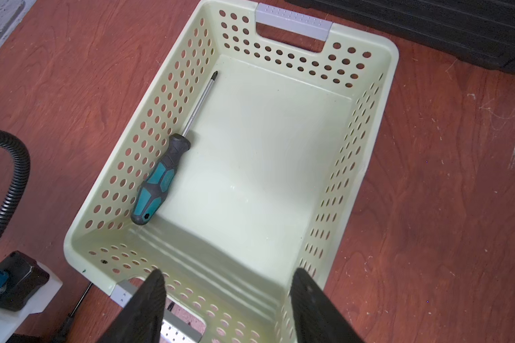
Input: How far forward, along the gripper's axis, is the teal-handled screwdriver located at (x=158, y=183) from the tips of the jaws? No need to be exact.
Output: The remaining forward travel before the fingers are even with the teal-handled screwdriver located at (x=158, y=183) is 15 centimetres.
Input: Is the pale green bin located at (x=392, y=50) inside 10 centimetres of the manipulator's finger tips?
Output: Nope.
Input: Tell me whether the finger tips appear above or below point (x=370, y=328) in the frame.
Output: The finger tips appear above point (x=370, y=328) in the frame.
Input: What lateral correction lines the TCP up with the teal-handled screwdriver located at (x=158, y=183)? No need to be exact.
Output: I need to move sideways to line up with the teal-handled screwdriver located at (x=158, y=183), and the move is 9 centimetres left.
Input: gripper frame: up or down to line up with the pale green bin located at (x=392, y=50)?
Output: In the gripper frame, the vertical direction toward the pale green bin located at (x=392, y=50) is up.
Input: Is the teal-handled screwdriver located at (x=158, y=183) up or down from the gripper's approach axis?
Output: In the tool frame, the vertical direction toward the teal-handled screwdriver located at (x=158, y=183) is down.
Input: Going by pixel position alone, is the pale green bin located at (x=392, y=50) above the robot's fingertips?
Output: Yep.
